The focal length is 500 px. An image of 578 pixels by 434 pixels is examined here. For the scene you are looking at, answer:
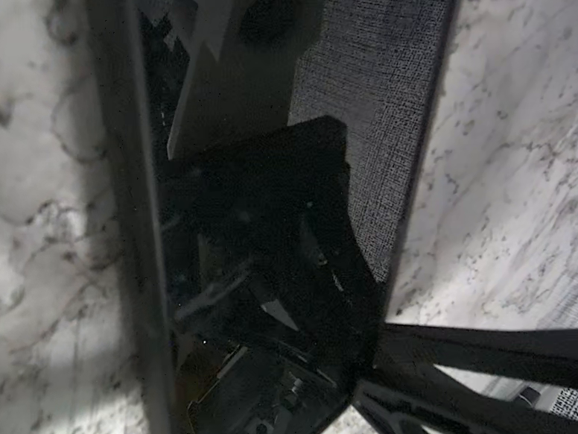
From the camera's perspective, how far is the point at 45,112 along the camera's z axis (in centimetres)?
6.0

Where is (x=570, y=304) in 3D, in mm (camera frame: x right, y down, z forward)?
(208, 64, 450)

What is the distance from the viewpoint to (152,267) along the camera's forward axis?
0.258 feet

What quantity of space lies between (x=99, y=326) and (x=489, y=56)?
0.127 metres

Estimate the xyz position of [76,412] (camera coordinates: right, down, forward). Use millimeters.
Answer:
(-39, 34, 85)

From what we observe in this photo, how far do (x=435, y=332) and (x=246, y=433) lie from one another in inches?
2.54

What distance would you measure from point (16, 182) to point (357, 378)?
4.40 inches

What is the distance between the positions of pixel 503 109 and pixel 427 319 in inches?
3.03

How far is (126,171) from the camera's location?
7.2 cm

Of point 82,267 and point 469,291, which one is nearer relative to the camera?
point 82,267

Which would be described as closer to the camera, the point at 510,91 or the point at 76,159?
the point at 76,159

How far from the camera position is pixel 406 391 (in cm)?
14.0

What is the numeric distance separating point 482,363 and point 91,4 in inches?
5.18

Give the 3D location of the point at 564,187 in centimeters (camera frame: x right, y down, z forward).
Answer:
(12.5, -1.3, 27.8)

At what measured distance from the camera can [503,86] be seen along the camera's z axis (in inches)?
6.77

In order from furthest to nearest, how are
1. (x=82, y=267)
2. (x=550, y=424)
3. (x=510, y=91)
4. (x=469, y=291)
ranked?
(x=469, y=291) → (x=510, y=91) → (x=550, y=424) → (x=82, y=267)

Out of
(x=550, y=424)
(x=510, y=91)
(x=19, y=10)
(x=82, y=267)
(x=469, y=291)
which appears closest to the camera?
(x=19, y=10)

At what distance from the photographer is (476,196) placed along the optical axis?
0.194 m

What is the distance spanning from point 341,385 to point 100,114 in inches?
4.00

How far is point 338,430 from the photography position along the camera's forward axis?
189 mm

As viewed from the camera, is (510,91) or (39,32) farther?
(510,91)

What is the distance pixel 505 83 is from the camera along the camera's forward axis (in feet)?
0.560

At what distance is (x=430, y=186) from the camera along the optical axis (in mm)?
162
